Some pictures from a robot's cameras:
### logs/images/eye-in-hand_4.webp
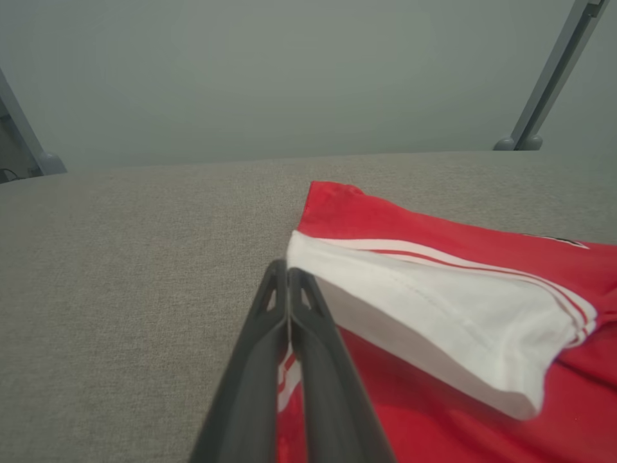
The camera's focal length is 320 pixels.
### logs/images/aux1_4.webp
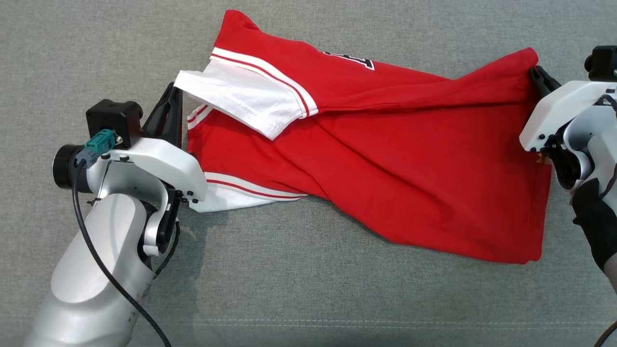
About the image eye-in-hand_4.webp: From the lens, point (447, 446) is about 138 millimeters away.
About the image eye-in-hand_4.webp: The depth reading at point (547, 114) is 674 millimeters.
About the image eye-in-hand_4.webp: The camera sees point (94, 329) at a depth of 176 millimeters.
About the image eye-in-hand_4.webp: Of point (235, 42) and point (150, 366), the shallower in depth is point (150, 366).
